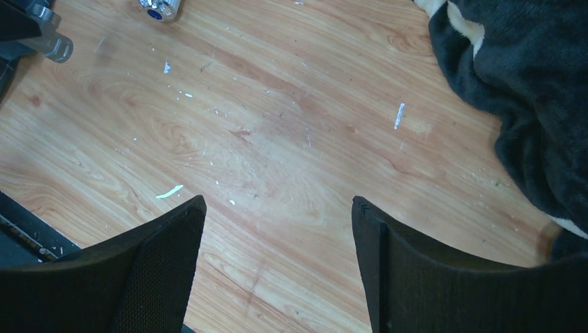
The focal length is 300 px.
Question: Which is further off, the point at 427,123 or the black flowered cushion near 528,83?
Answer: point at 427,123

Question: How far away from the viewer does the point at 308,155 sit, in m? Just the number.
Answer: 0.299

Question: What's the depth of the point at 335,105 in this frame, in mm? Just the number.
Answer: 298

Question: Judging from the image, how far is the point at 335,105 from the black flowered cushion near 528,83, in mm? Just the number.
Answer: 154

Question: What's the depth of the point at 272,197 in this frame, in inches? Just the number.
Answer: 11.9

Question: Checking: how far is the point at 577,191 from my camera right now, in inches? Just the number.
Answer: 7.5

